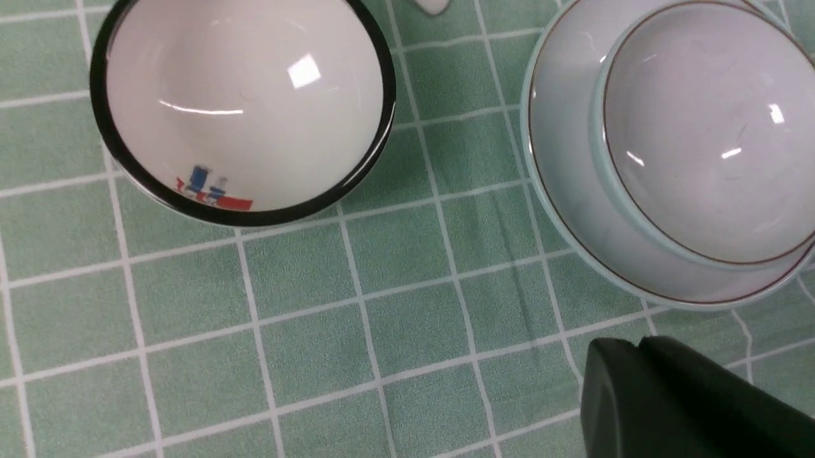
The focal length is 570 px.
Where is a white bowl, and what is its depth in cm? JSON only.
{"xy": [242, 95], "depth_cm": 25.4}
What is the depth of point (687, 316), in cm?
30.3
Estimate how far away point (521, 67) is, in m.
0.307
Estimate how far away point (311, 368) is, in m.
0.263
